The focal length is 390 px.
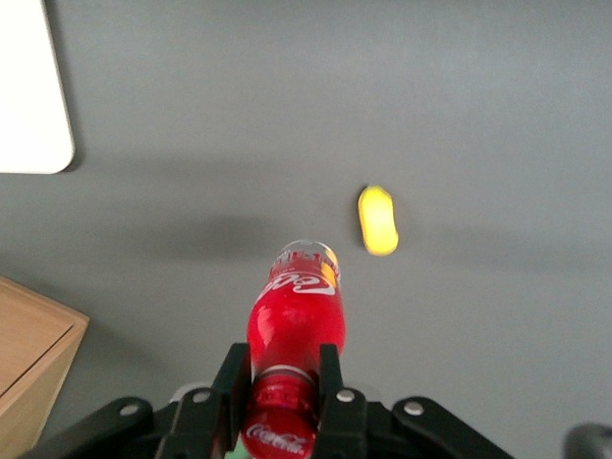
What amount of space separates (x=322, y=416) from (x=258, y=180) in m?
0.42

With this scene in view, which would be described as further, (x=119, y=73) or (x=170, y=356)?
(x=170, y=356)

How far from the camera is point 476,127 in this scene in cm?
47.1

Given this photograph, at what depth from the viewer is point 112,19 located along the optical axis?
0.43 m

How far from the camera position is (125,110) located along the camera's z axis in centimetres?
46.9

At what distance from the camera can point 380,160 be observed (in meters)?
0.49

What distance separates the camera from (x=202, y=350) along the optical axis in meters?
0.60

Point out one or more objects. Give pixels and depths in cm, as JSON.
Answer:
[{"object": "bottle", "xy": [296, 319], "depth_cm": 16.8}]

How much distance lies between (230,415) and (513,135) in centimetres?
47.9

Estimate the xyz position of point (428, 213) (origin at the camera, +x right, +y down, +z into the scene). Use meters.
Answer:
(0.159, -0.021, 0.513)

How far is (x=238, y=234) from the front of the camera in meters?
0.53

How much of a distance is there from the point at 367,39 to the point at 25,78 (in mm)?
399

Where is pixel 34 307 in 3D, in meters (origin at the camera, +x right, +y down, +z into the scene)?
(-0.374, 0.108, 0.531)

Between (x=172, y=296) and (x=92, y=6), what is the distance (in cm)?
37.3

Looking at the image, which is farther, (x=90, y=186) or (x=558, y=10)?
(x=90, y=186)

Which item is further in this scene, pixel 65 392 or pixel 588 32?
pixel 65 392

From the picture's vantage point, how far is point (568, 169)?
0.49 meters

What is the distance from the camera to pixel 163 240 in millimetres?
533
